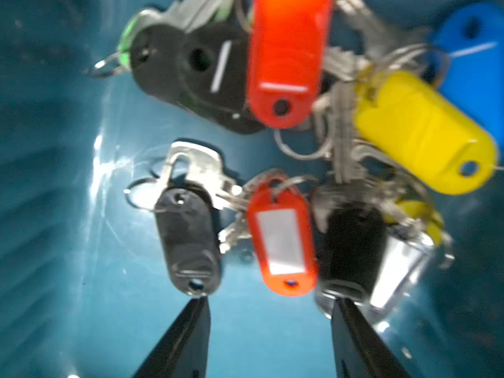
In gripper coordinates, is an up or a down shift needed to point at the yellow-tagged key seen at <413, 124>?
up
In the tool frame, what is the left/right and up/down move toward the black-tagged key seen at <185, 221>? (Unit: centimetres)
left 3.4, then up 2.4
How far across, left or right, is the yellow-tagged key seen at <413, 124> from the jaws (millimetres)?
right 39
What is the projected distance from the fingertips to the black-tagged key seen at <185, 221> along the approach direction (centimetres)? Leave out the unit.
1.4
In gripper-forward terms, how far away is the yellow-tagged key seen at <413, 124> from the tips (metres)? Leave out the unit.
0.013
